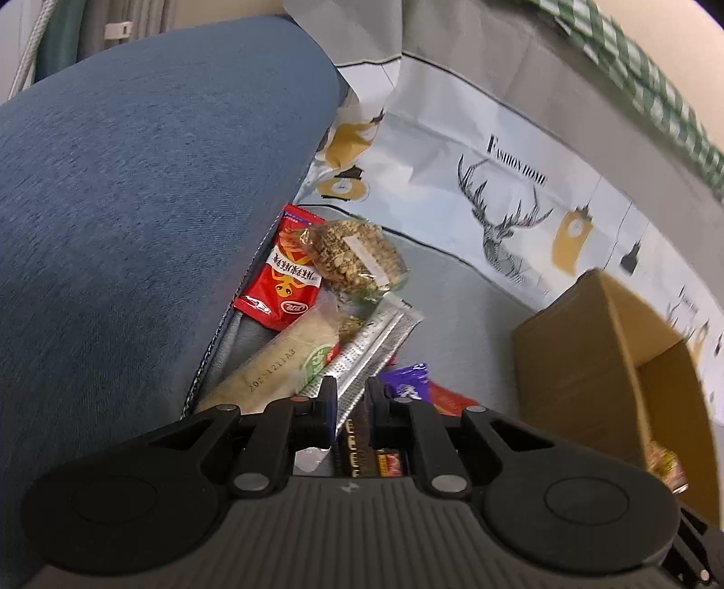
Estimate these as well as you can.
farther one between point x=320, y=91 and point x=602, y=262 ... point x=602, y=262
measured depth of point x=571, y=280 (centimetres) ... 48
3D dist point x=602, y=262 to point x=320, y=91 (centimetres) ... 54
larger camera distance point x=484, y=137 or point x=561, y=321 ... point x=484, y=137
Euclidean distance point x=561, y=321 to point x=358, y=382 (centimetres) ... 21
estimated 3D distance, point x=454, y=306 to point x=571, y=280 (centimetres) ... 30
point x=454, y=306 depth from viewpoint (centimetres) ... 34
